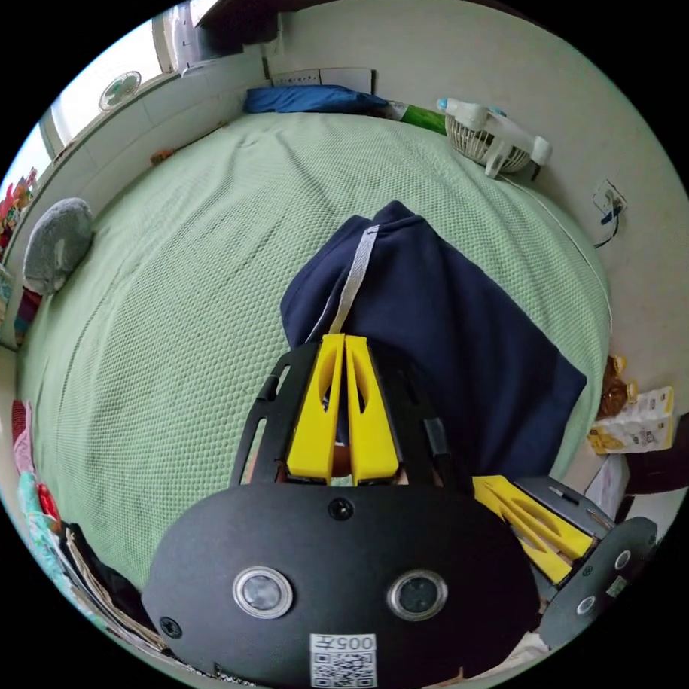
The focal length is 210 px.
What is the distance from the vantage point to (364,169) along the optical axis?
1.076 ft

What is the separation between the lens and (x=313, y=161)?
34.7cm

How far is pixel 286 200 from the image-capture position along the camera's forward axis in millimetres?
297

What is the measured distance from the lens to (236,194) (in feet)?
1.05

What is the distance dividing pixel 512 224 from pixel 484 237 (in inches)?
4.25

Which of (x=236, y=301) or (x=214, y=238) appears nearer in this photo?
(x=236, y=301)

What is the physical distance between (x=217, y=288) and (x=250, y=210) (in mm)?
159

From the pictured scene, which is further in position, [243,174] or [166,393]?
[243,174]

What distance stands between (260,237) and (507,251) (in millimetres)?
371

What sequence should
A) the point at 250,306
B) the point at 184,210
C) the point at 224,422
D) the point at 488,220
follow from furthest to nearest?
the point at 184,210 > the point at 488,220 > the point at 250,306 > the point at 224,422

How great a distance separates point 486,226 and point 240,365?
0.41 m

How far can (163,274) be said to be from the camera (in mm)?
266

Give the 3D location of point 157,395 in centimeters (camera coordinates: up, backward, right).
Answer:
(-6.4, -20.2, -24.2)

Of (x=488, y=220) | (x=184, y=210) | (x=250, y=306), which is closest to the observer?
(x=250, y=306)

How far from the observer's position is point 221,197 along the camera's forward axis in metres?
0.32

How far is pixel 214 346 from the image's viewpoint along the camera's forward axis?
0.22m

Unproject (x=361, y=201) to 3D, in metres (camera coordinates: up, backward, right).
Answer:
(0.228, -0.293, 0.028)

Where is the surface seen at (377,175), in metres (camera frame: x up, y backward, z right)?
(0.319, -0.321, 0.062)

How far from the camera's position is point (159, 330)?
231mm

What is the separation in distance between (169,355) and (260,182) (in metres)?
0.35

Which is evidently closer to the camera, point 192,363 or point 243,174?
point 192,363

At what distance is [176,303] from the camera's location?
0.797ft

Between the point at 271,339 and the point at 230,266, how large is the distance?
13.2 centimetres
